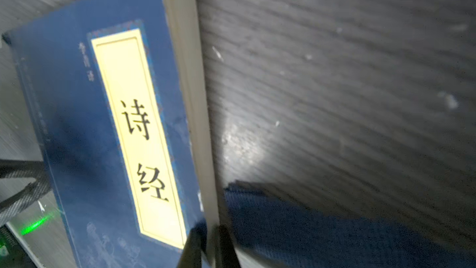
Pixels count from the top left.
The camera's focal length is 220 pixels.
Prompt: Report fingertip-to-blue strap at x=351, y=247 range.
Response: 5.1 centimetres

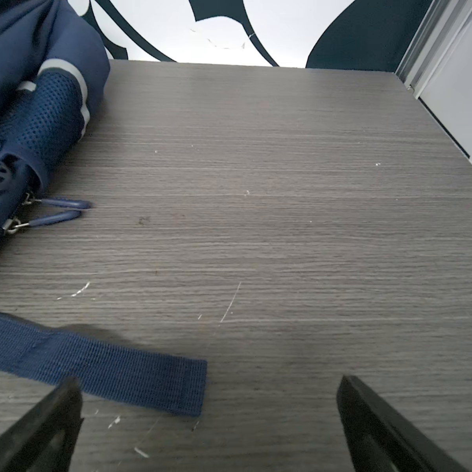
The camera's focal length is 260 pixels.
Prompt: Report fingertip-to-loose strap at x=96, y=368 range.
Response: 7.6 centimetres

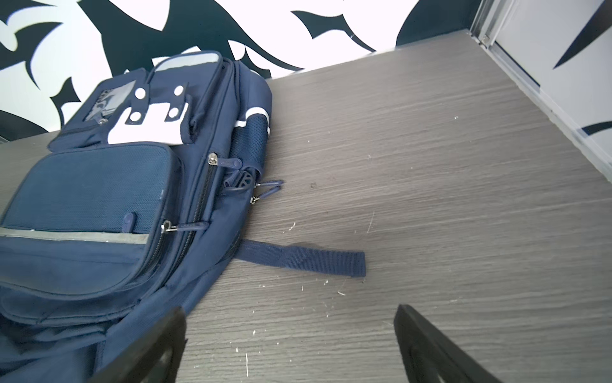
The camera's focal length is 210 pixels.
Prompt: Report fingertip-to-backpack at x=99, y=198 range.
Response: 27.1 centimetres

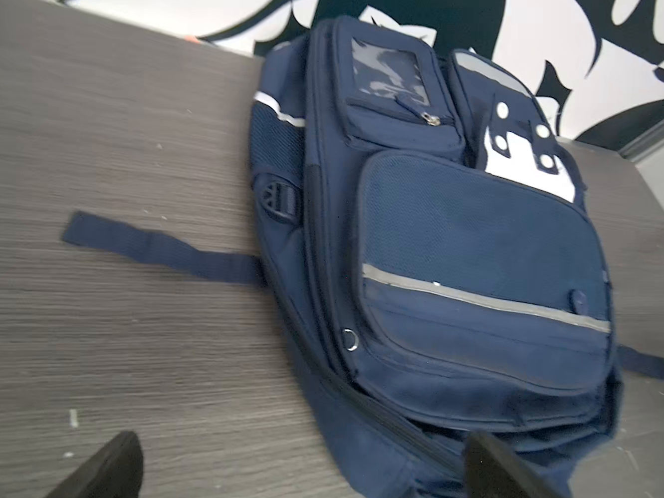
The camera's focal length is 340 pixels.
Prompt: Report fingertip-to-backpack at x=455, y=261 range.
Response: 19.7 centimetres

